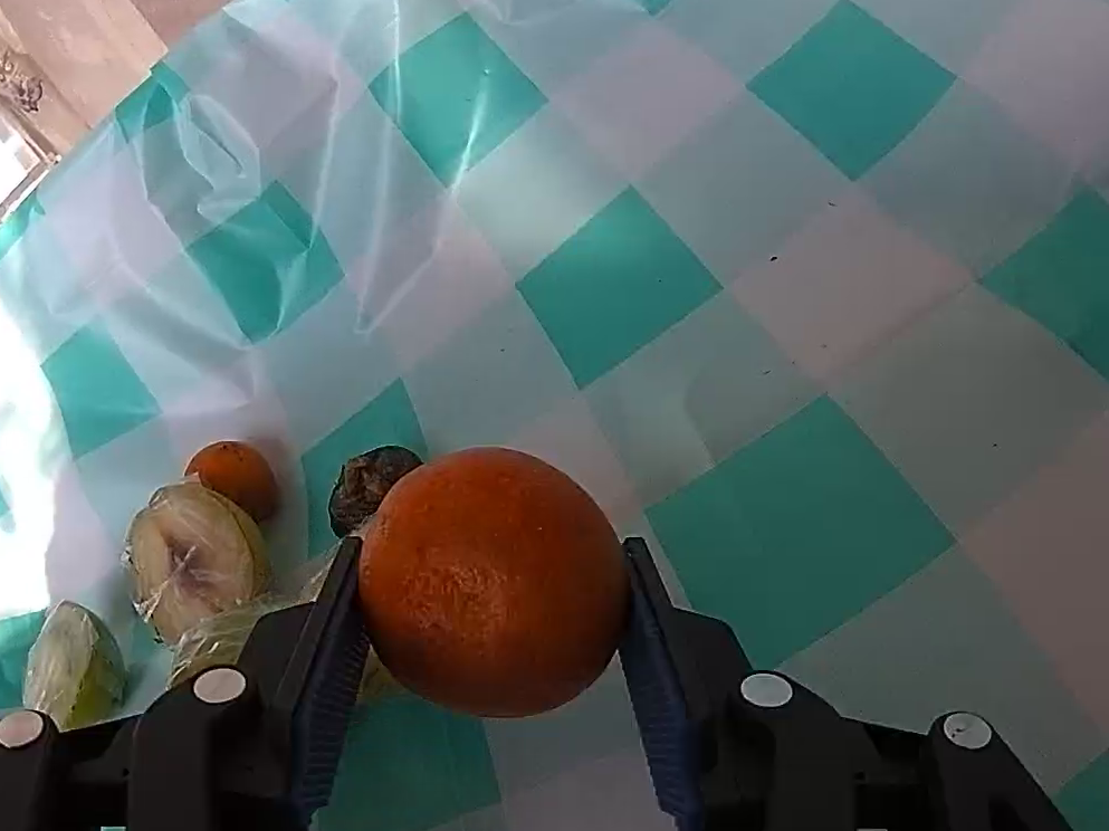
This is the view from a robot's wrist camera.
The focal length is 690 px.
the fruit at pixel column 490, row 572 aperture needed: 0.041 metres
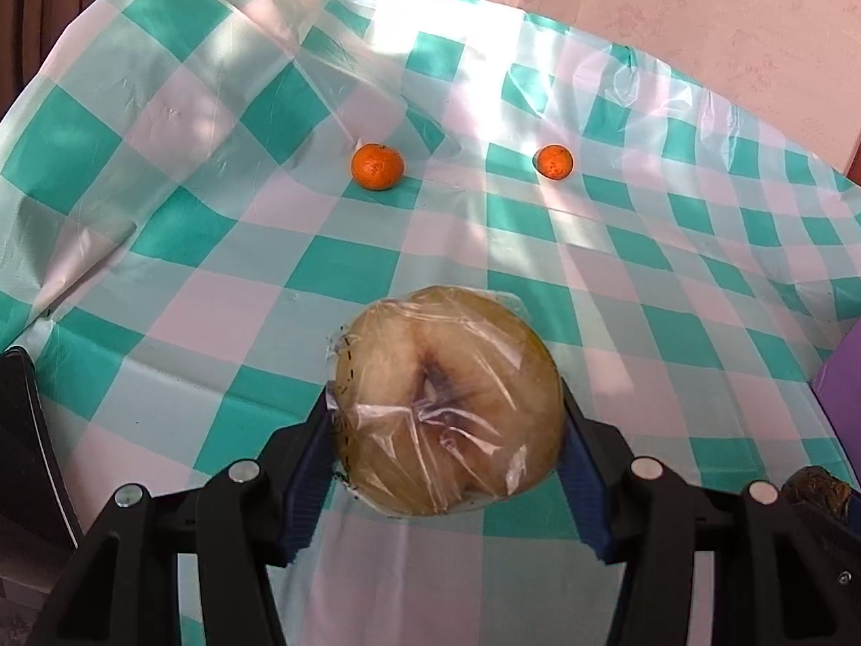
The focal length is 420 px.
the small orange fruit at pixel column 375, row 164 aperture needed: 0.042 metres
